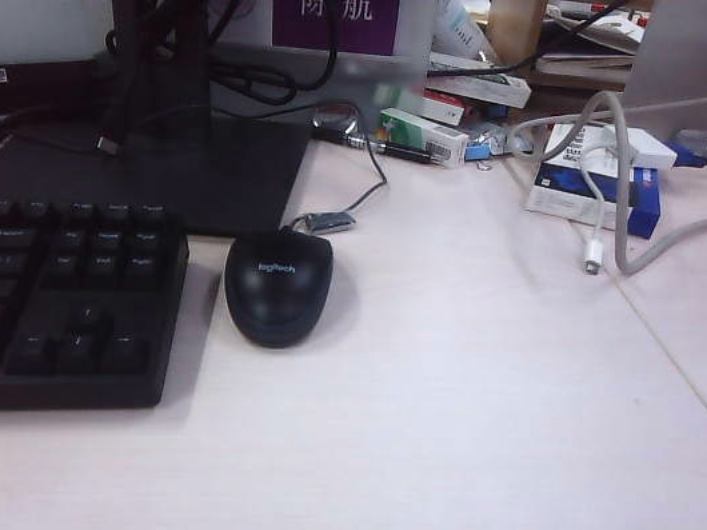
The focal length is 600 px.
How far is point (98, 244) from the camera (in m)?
0.325
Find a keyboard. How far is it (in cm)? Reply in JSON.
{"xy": [28, 301], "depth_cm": 29.9}
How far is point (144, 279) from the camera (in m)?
0.313
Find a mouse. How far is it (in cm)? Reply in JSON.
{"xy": [279, 285], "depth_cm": 32.6}
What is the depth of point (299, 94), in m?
0.580
